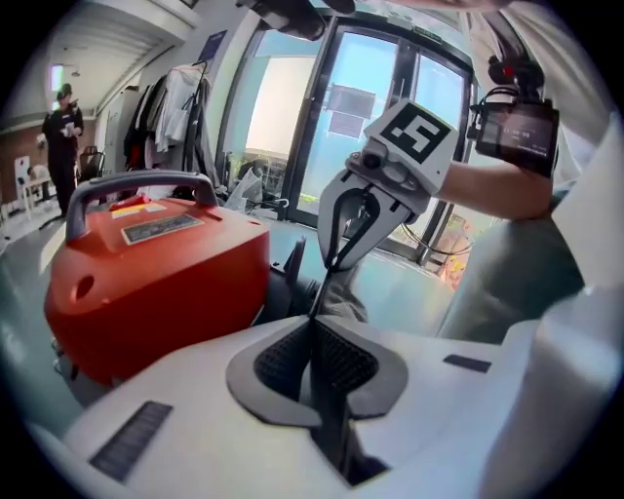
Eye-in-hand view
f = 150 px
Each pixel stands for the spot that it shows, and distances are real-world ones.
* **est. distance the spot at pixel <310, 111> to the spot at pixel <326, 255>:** 177 centimetres.
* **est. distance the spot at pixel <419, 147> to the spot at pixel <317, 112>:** 170 centimetres.
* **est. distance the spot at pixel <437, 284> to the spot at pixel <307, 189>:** 174 centimetres.
